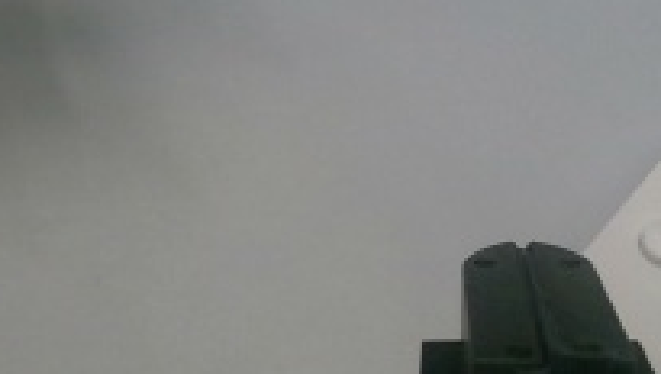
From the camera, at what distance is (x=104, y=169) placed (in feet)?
0.918

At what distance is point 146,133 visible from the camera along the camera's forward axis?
0.289 meters

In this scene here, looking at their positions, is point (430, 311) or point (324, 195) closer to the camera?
point (430, 311)

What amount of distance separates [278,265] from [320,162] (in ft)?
0.153

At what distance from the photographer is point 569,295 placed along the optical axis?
0.270 feet

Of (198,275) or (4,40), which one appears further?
(4,40)

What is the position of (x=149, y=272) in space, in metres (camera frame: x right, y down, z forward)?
(-0.058, 0.029, 0.241)

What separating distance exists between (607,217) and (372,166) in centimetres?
8.5

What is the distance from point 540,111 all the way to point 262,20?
13.4 centimetres

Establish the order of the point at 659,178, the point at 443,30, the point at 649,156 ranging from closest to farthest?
the point at 659,178 < the point at 649,156 < the point at 443,30

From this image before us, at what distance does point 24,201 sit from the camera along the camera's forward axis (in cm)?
27.5

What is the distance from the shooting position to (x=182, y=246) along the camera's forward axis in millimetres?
247

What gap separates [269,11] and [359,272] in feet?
0.504

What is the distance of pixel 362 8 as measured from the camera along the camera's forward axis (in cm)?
32.2

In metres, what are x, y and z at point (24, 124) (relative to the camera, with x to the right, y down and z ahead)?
(-0.119, -0.024, 0.305)

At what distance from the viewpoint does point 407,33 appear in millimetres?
305

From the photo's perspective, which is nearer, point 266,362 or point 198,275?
point 266,362

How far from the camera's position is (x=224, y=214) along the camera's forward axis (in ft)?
0.831

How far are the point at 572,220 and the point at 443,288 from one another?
5.0 centimetres

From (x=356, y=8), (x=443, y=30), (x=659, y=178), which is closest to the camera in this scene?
(x=659, y=178)

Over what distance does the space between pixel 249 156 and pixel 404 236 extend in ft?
0.235

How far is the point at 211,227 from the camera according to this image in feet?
0.822

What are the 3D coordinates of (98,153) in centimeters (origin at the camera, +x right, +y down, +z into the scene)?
(-8.6, -1.2, 28.6)
